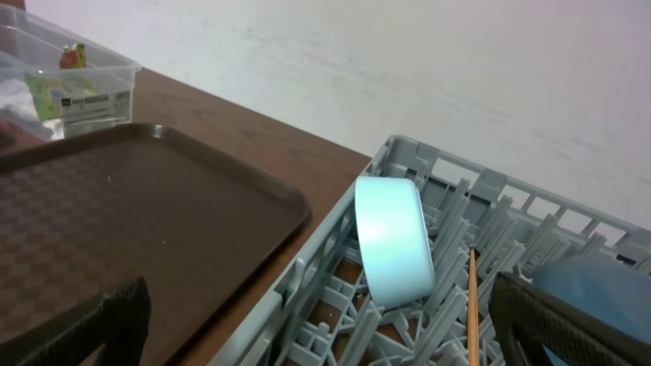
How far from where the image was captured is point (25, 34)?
53.9 cm

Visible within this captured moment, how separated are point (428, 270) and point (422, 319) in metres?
0.085

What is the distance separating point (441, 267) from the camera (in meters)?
0.341

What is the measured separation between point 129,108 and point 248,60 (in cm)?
25.8

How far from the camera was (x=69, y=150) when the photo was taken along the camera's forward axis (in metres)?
0.399

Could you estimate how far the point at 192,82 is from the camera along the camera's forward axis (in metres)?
0.711

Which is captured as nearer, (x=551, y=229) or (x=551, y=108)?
(x=551, y=229)

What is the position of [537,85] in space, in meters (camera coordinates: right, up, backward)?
(0.323, 0.144, -0.492)

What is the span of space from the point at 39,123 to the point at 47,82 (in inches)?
2.98

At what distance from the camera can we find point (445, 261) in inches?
13.35

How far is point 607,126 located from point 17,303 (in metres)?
0.704

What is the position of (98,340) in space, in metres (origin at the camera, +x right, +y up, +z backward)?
(-0.048, -0.034, -0.070)

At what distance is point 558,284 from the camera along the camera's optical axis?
0.901ft

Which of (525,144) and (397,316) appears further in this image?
(525,144)

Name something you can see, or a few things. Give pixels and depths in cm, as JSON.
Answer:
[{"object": "white bowl", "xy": [392, 239], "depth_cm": 24.2}]

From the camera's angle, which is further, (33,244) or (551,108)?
(551,108)

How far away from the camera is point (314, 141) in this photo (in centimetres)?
62.8

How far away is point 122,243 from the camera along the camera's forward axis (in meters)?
0.306
